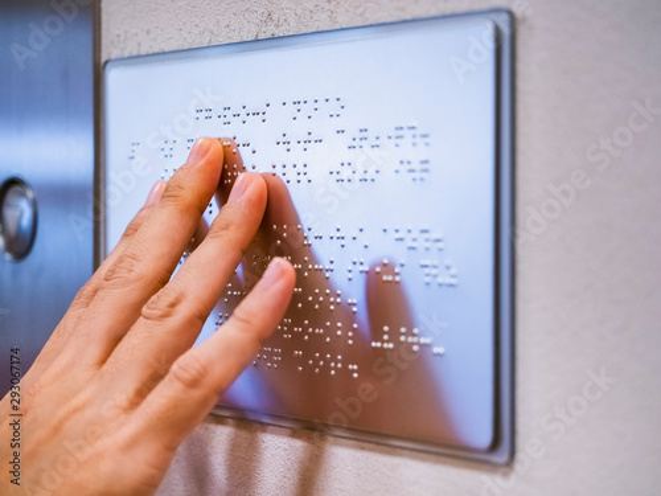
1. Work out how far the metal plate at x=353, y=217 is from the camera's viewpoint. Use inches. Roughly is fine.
It's 13 inches away.
